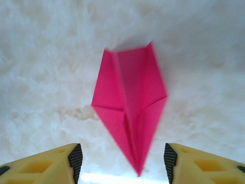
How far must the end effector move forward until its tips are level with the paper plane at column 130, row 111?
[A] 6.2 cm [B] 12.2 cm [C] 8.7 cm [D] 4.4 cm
B
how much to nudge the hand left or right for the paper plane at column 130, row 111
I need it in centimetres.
1.1 cm right
